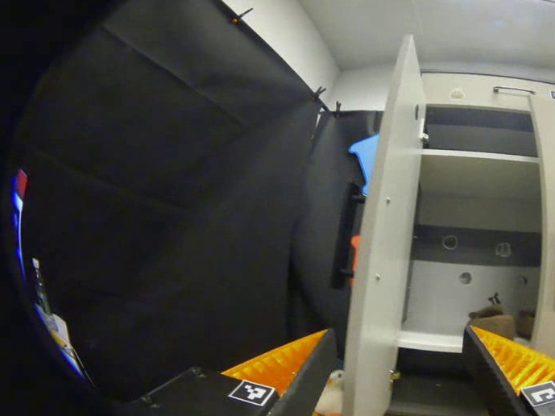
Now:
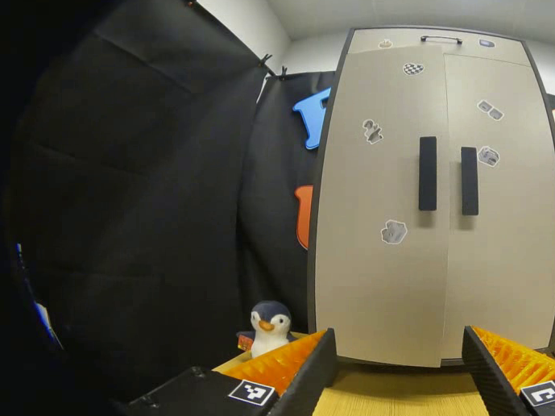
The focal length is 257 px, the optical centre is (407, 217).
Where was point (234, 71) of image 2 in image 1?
[286, 104]
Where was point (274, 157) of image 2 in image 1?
[329, 200]
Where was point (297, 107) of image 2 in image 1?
[354, 149]
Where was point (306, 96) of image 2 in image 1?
[363, 137]
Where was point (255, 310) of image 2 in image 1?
hidden
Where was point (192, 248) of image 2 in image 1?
[240, 290]
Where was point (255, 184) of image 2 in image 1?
[309, 226]
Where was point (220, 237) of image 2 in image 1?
[269, 279]
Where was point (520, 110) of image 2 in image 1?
out of view
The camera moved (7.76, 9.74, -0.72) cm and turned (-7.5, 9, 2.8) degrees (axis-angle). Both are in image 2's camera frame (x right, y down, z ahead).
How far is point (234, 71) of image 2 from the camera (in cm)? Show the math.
Match in image 1: (286, 104)
Lens distortion: too large to triangulate
Estimated depth ≈ 74.2 cm
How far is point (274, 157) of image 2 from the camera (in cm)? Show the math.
Match in image 1: (329, 200)
Lens distortion: too large to triangulate
Estimated depth ≈ 96.8 cm
